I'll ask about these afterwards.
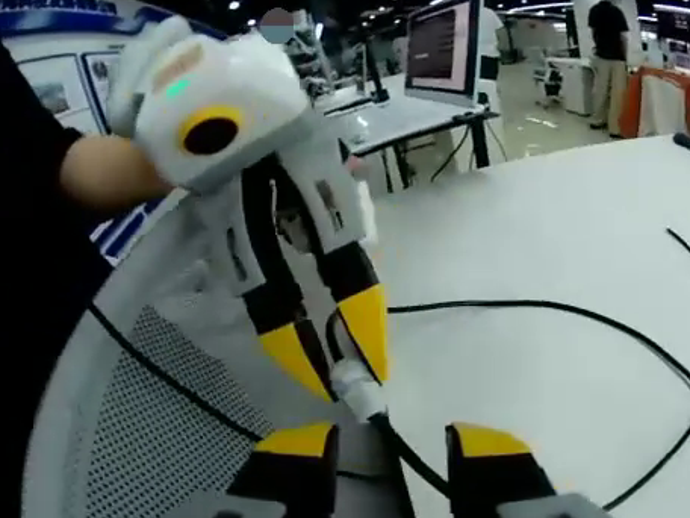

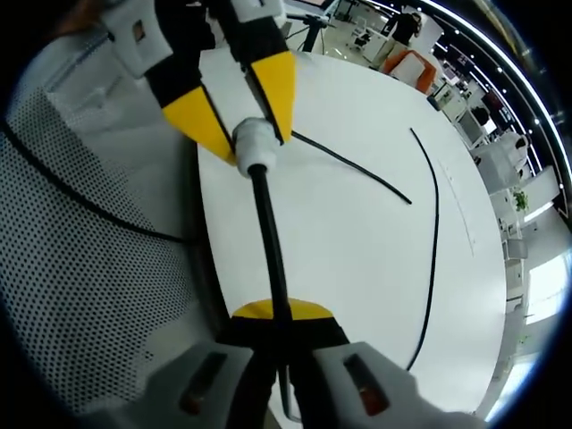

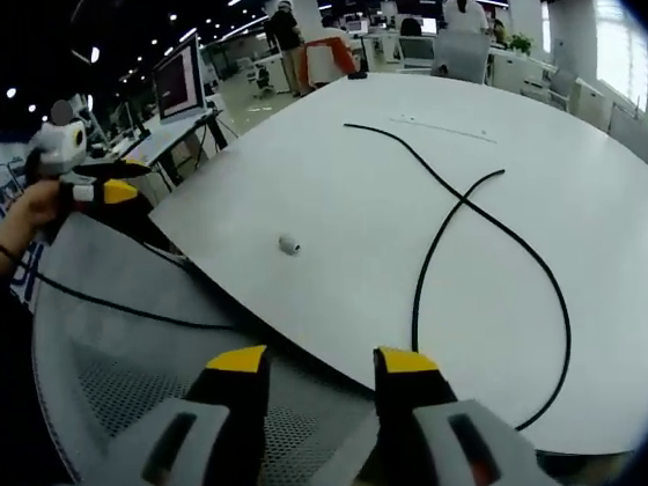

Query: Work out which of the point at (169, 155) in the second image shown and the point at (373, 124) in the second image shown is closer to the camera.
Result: Looks like the point at (169, 155) in the second image shown.
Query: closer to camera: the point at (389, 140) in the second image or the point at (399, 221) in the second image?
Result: I'd say the point at (399, 221) in the second image.
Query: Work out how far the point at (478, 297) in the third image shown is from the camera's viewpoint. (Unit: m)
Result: That's 0.242m.
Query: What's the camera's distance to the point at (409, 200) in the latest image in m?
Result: I'd say 0.368m.
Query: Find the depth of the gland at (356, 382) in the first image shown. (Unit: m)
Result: 0.139m from the camera.
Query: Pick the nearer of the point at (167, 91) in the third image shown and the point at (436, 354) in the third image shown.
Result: The point at (436, 354) in the third image shown is closer to the camera.
